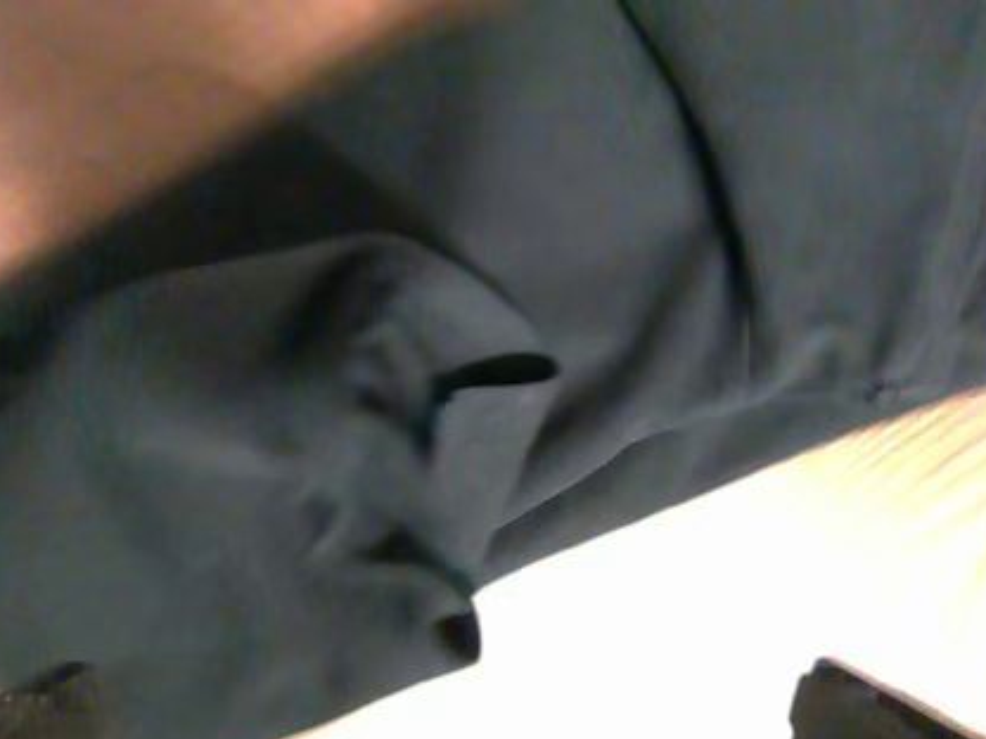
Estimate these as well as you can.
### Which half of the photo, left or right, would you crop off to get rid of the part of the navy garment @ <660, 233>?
right

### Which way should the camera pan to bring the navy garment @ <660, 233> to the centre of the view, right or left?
right

